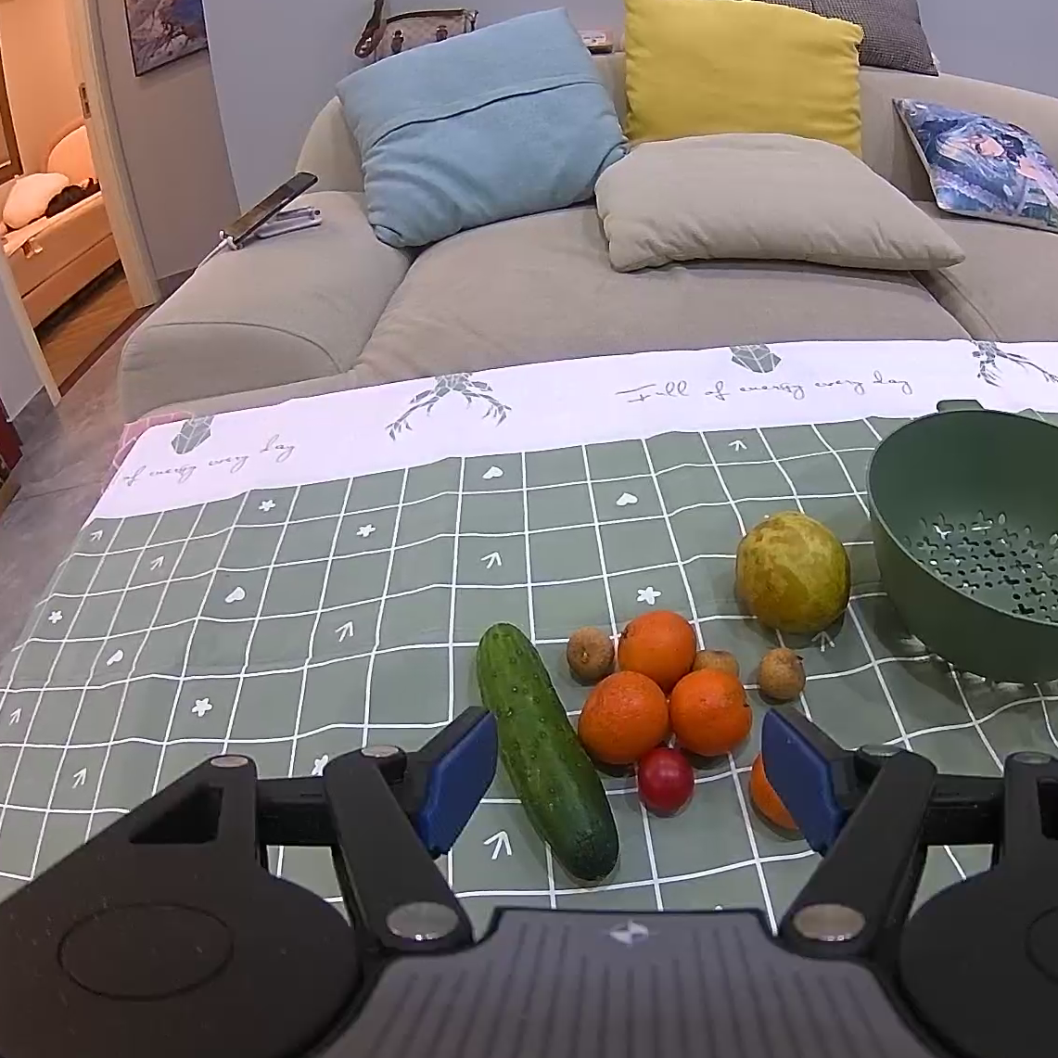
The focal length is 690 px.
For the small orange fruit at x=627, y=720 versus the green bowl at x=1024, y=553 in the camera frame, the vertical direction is down.
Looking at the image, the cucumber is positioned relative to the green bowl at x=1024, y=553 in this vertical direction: down.
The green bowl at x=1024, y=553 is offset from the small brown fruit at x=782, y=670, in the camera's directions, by 195 mm to the right, 61 mm up and 77 mm forward.
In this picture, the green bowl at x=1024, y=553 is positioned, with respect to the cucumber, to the right.
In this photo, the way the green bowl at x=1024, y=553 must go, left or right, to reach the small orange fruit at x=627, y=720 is left.
